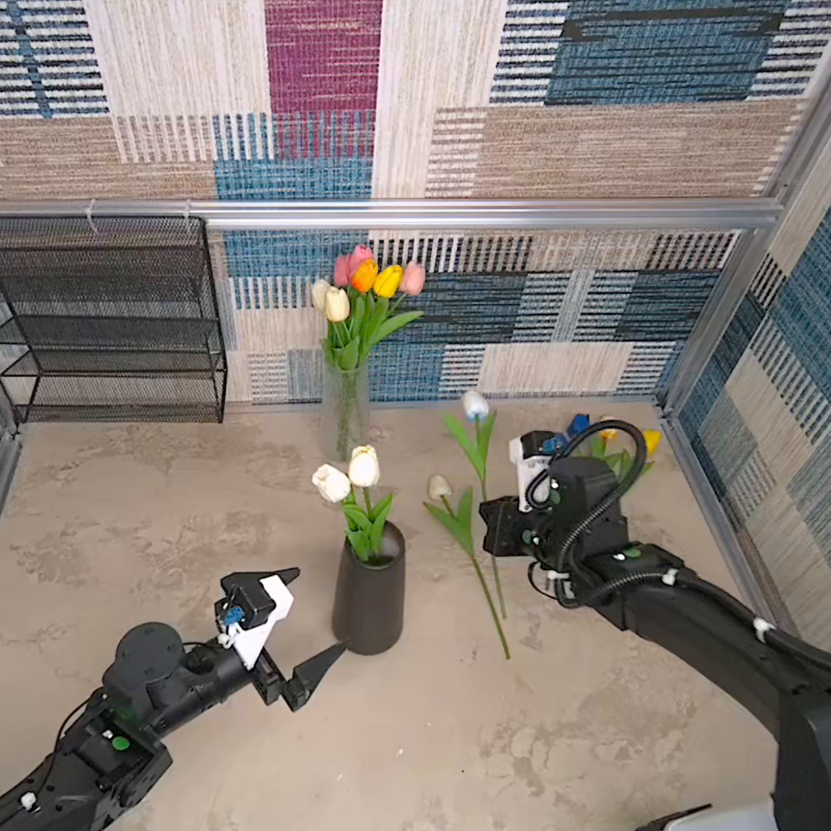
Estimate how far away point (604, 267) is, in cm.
109.0
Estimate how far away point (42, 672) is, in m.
0.935
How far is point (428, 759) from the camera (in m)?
0.856
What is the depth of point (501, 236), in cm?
104.8
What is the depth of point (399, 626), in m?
0.958
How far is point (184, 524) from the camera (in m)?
1.074
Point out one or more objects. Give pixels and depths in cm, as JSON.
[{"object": "dark cylindrical vase", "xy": [370, 597], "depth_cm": 88.4}, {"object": "tulip bunch yellow orange pink", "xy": [372, 317], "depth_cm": 99.0}, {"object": "clear glass vase", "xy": [350, 391], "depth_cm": 106.7}, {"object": "aluminium frame crossbar", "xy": [184, 215], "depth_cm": 93.9}, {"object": "black wire shelf rack", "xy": [82, 320], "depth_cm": 112.4}]
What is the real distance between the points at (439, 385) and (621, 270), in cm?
34.7
